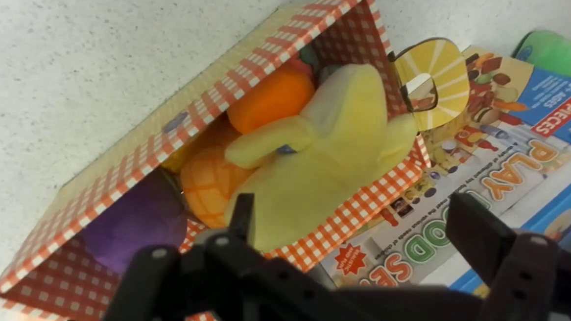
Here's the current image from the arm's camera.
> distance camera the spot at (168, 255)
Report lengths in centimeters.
Approx. 10.7 cm
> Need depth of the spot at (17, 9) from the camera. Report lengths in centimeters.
Approx. 21.1 cm
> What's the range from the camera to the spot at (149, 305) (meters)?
Approx. 0.087 m
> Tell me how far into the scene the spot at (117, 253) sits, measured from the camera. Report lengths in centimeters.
Approx. 23.8 cm
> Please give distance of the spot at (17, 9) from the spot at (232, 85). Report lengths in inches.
Approx. 5.5 in
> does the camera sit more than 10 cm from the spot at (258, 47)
Yes
